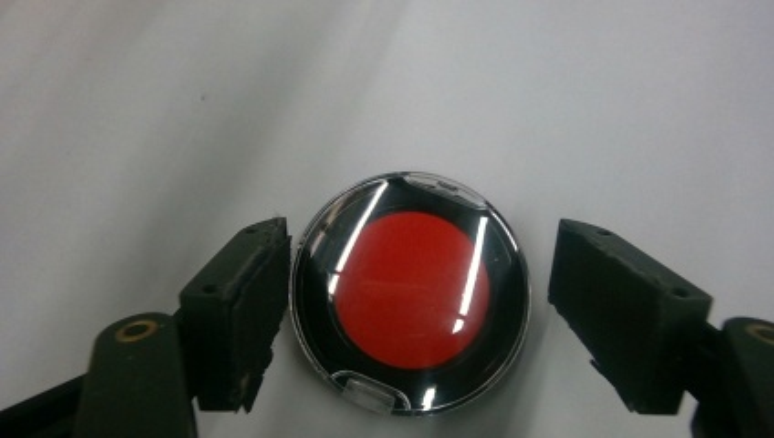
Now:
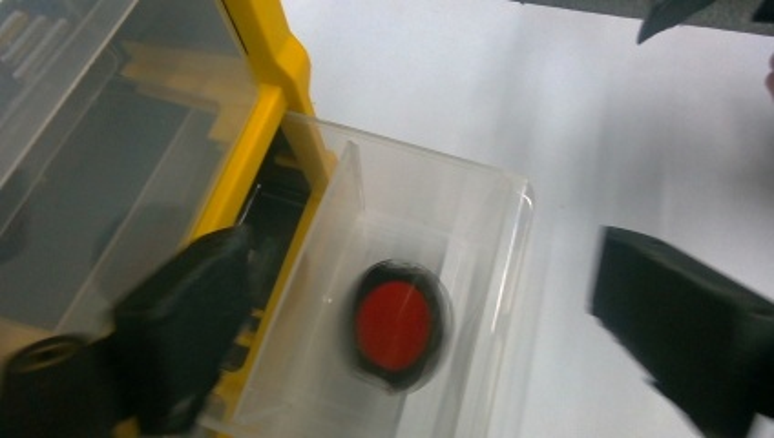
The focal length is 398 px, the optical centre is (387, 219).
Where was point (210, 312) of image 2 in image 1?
on the gripper
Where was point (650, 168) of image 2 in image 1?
out of view
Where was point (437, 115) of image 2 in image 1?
out of view
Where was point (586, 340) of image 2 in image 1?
out of view
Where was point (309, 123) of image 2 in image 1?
out of view
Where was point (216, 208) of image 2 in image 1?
out of view
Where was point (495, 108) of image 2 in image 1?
out of view
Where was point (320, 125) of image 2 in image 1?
out of view
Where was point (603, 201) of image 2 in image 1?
out of view
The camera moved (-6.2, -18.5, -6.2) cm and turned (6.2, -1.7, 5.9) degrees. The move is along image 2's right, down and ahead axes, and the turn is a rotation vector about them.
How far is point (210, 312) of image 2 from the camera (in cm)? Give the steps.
In image 1: it moves with the camera, so can't triangulate
Depth ≈ 7.0 cm
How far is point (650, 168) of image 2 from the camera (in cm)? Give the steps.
In image 1: out of view, so can't triangulate
Depth ≈ 26.7 cm
